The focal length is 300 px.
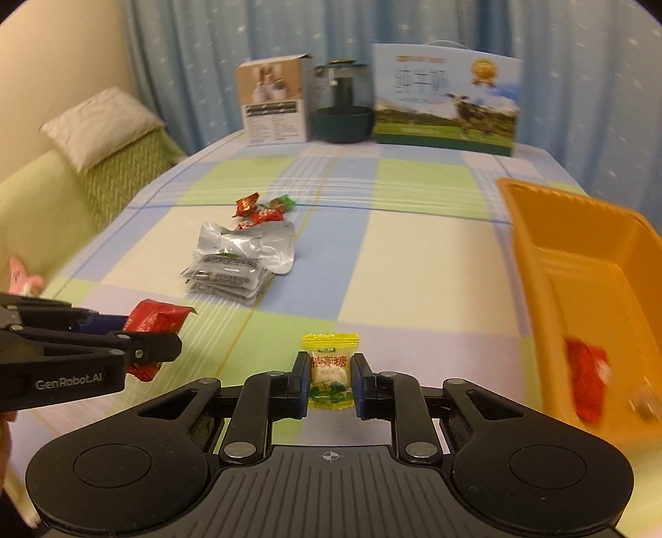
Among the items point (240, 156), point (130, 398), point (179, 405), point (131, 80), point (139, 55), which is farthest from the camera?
point (131, 80)

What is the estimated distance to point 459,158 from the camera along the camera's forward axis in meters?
0.478

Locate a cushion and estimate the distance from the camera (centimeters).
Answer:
(99, 124), 83.6 centimeters

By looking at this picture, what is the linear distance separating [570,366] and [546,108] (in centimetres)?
69.8

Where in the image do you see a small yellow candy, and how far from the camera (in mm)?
(330, 364), 135 mm

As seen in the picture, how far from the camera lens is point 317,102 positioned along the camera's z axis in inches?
20.98

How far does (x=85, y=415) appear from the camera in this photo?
178 millimetres

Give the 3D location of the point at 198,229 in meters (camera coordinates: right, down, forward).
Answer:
(-0.164, -0.072, 0.362)

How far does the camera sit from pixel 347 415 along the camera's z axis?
181 mm

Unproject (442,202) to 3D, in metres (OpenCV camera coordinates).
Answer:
(0.142, -0.105, 0.362)

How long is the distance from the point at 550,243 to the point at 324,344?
0.936 feet

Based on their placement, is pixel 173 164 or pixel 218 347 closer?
pixel 218 347

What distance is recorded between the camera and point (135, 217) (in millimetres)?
418

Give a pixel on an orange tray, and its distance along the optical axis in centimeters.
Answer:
[538,232], 27.5 centimeters

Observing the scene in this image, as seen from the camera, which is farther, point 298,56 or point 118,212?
point 118,212

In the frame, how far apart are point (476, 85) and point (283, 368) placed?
551 millimetres

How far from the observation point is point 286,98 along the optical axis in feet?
1.717

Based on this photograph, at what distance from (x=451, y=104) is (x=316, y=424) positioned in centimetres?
55.1

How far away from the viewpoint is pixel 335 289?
266mm

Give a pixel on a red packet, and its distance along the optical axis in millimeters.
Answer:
(155, 317), 175 millimeters

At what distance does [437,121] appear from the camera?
1.608 ft
